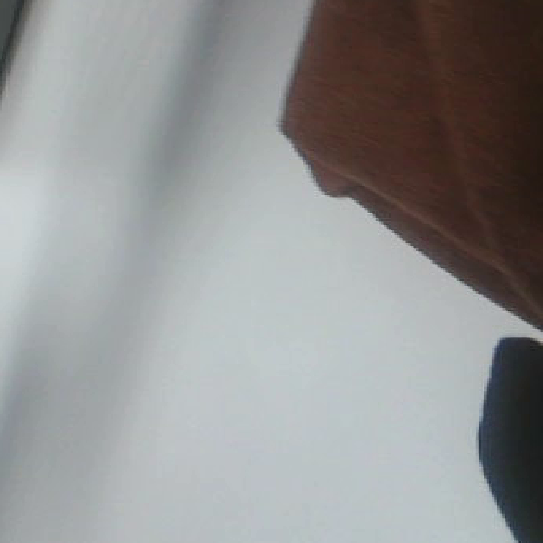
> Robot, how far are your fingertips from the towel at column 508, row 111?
9.7 cm
